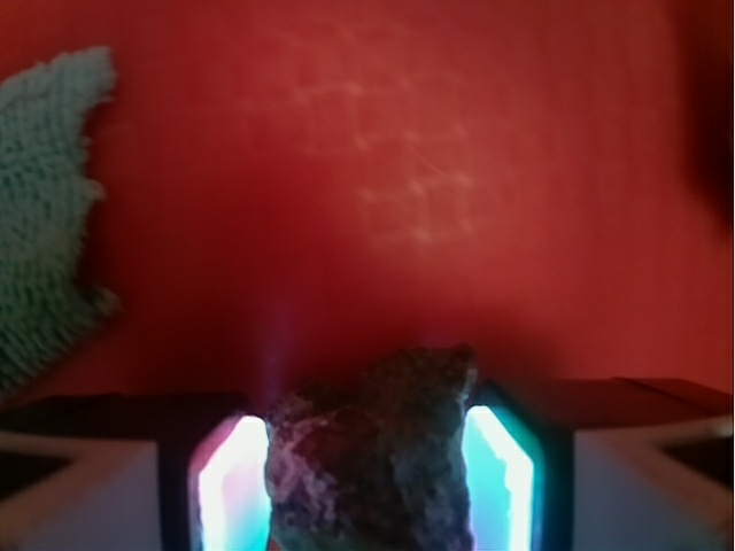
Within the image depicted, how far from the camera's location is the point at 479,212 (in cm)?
6.7

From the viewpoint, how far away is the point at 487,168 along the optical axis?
0.065m

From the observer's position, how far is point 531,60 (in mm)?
62

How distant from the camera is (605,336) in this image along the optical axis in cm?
7.6

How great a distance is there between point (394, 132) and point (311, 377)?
0.045 m

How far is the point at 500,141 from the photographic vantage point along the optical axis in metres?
0.064

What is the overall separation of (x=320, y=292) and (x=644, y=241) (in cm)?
6.5

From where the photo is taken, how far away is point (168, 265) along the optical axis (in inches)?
2.44

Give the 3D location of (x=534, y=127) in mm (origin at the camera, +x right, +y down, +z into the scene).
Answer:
(32, -27, 65)

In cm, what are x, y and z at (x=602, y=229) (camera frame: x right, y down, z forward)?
(4.9, -1.0, 7.0)

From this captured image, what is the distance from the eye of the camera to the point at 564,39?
62 millimetres

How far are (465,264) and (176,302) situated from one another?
0.051 metres

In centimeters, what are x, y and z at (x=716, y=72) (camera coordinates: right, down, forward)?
(7.5, -4.2, 6.6)

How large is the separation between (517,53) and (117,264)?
76 millimetres

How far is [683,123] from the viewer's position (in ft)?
0.222

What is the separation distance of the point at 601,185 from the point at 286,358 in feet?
0.219

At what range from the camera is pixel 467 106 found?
62 millimetres

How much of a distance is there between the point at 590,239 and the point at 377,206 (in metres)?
0.042
